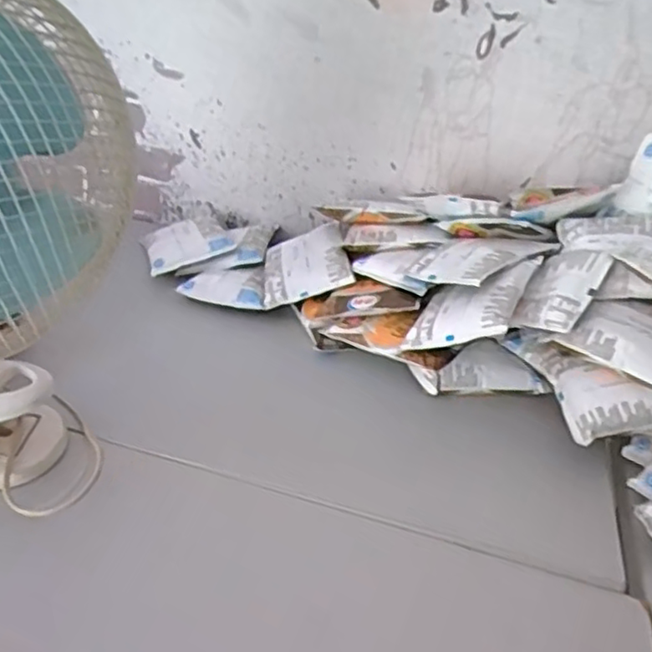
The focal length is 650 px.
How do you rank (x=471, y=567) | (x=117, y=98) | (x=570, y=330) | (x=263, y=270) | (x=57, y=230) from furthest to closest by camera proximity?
(x=263, y=270), (x=570, y=330), (x=471, y=567), (x=117, y=98), (x=57, y=230)

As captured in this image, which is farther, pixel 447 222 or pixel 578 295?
pixel 447 222

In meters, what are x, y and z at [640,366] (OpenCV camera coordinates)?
(0.246, 0.032, 0.507)

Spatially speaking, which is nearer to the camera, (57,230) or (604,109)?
(57,230)

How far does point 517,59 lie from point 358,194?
0.22m

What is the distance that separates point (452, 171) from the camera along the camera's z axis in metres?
0.73

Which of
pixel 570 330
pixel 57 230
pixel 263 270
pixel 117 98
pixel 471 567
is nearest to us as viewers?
pixel 57 230

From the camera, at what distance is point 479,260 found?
585 mm

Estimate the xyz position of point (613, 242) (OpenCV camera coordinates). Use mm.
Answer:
(254, -73, 574)

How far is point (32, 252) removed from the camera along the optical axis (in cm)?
33.6

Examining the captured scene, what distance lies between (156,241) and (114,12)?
259 millimetres

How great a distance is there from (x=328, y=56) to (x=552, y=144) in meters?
0.26

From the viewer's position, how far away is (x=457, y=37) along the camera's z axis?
2.148ft

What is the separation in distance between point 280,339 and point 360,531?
0.23 meters

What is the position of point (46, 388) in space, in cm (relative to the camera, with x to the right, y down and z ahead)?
(-19.6, 4.4, 45.5)

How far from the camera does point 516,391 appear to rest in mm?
590

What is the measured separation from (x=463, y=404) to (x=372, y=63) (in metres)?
0.37

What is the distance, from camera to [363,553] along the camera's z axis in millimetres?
458

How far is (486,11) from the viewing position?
0.64 metres

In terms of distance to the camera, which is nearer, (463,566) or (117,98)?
(117,98)

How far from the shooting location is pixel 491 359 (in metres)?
0.60

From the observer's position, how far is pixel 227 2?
69.3 centimetres

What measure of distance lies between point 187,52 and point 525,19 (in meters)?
0.36
